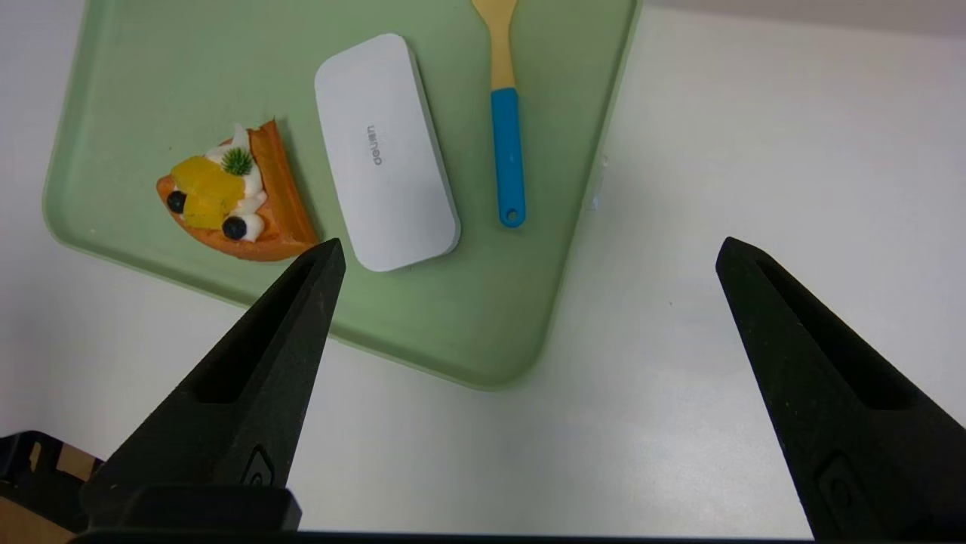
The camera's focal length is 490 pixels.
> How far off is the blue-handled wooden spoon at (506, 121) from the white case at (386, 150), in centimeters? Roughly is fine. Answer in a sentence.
The estimated distance from the blue-handled wooden spoon at (506, 121) to the white case at (386, 150) is 7 cm.
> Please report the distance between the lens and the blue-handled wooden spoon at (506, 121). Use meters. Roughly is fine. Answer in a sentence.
The range from the camera to the blue-handled wooden spoon at (506, 121) is 0.27 m.
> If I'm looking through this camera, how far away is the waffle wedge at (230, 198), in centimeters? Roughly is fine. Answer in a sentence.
Seen from the camera, the waffle wedge at (230, 198) lies at a depth of 27 cm.
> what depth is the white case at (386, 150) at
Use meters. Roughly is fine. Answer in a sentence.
The distance between the lens and the white case at (386, 150) is 0.27 m.
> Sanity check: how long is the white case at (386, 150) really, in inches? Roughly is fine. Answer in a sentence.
The real-world length of the white case at (386, 150) comes to approximately 5 in.
